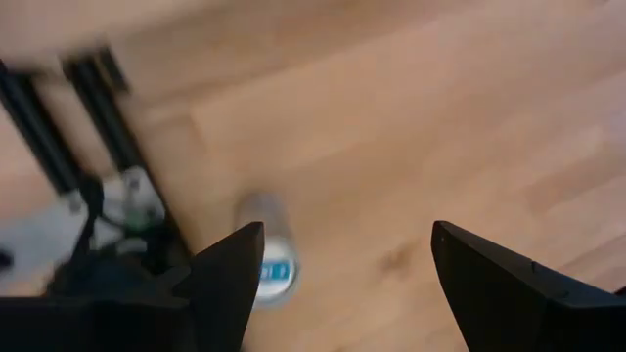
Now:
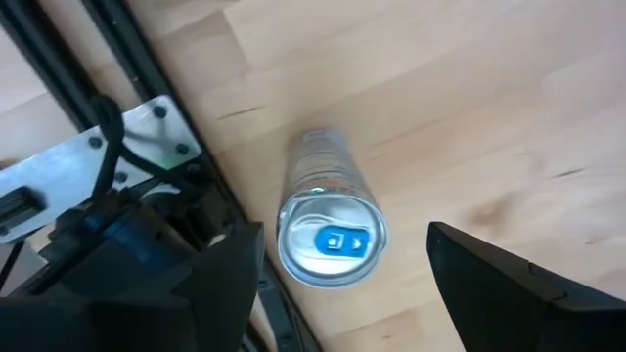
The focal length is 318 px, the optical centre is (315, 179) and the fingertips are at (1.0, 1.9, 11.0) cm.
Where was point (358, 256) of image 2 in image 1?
[285, 279]
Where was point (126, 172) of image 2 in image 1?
[102, 233]
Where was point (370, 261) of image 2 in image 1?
[293, 282]
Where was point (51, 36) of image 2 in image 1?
[51, 127]
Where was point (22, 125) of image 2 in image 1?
[4, 190]
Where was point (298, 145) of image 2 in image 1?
[244, 205]
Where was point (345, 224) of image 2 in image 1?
[273, 258]
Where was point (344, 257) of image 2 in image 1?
[275, 280]
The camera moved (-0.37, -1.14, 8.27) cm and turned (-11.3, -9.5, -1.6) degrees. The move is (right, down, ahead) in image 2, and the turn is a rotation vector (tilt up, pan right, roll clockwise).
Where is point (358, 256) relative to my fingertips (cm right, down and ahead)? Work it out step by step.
Match in image 1: (285, 279)
Lens distortion: small
With the camera's turn undone = (285, 279) rotated by (11.3, 9.5, 1.6) degrees = (336, 213)
Shift in y = 213 − 256 = -43 px
Pixels from centre = 213 − 179 = 34 px
Depth = (focal length × move down − pixels from centre × move ahead) / shift = (318 × (-1.14) − 34 × 8.27) / (-43) = (-362.52 − 281.18) / (-43) = -643.7 / (-43) = 15.0 cm
Right of the camera = (x − centre x) × depth / focal length = (358 − 315) × 15.0 / 318 = 2.0 cm
Down from the camera = (y − centre y) × depth / focal length = (256 − 179) × 15.0 / 318 = 3.6 cm
Offset = (right, down, depth) − fingertips = (2.0, 3.6, 15.0) − (1.0, 1.9, 11.0) = (1.0, 1.7, 4.0) cm
Is that point where the fingertips would close? no
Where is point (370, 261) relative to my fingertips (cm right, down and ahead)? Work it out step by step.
Match in image 1: (293, 282)
Lens distortion: small
With the camera's turn undone = (293, 282) rotated by (11.3, 9.5, 1.6) degrees = (344, 216)
Shift in y = 216 − 261 = -45 px
Pixels from centre = 216 − 179 = 37 px
Depth = (focal length × move down − pixels from centre × move ahead) / shift = (318 × (-1.14) − 37 × 8.27) / (-45) = (-362.52 − 305.99) / (-45) = -668.51 / (-45) = 14.9 cm
Right of the camera = (x − centre x) × depth / focal length = (370 − 315) × 14.9 / 318 = 2.6 cm
Down from the camera = (y − centre y) × depth / focal length = (261 − 179) × 14.9 / 318 = 3.8 cm
Offset = (right, down, depth) − fingertips = (2.6, 3.8, 14.9) − (1.0, 1.9, 11.0) = (1.6, 1.9, 3.9) cm
Is that point where the fingertips would close? no
